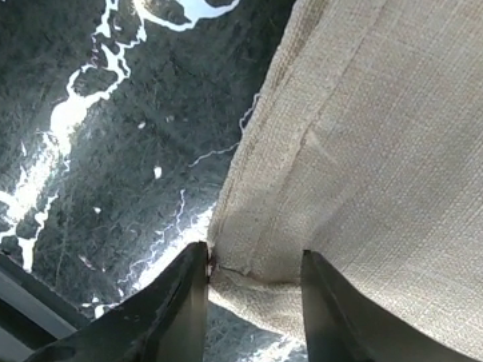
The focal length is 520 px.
Query: How far away from the fingertips is the cloth at pixel (460, 134)?
Result: 0.066 m
